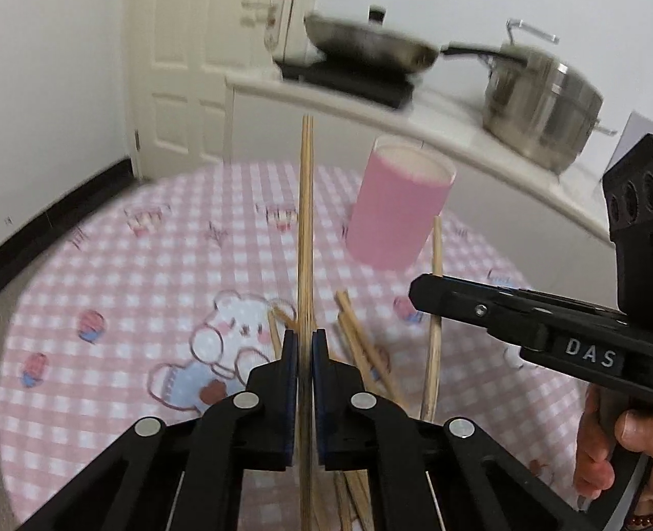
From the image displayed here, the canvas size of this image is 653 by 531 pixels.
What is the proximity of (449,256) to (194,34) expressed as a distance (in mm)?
1246

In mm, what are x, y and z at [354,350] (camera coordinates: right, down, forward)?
(22, 65, 239)

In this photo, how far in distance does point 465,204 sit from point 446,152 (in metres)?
0.102

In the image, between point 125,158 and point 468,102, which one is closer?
point 468,102

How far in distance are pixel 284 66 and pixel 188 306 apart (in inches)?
20.06

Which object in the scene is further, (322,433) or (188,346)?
(188,346)

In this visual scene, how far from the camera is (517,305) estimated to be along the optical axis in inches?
4.40

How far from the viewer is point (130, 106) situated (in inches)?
48.64

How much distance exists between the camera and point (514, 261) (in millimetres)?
545

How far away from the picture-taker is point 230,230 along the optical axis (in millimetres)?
311

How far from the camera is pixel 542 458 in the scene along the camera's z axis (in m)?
0.187

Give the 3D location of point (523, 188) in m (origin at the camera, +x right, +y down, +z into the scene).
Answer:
(0.342, -0.131, 0.461)

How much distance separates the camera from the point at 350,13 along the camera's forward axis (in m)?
0.740

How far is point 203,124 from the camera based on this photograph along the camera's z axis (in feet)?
3.920

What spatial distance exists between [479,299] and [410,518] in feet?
0.355

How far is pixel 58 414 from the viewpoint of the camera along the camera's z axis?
0.142 meters

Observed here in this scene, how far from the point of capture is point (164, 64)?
41.07 inches

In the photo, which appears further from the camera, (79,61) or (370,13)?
(79,61)

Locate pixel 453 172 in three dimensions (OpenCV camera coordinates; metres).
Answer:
(0.117, -0.083, 0.264)

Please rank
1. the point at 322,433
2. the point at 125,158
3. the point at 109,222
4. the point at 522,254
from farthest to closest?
the point at 125,158 → the point at 522,254 → the point at 109,222 → the point at 322,433

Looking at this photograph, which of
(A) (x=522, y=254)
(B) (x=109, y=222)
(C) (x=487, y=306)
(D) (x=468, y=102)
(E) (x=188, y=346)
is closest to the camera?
(C) (x=487, y=306)

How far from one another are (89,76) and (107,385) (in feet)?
5.048

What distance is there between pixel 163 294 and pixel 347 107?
427 millimetres
